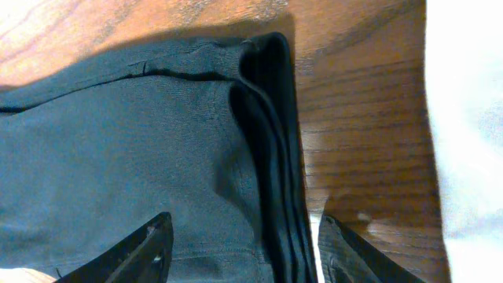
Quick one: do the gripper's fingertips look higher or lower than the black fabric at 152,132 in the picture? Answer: Lower.
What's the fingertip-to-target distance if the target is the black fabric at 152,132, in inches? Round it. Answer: 3 in.
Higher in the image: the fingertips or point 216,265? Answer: The fingertips.
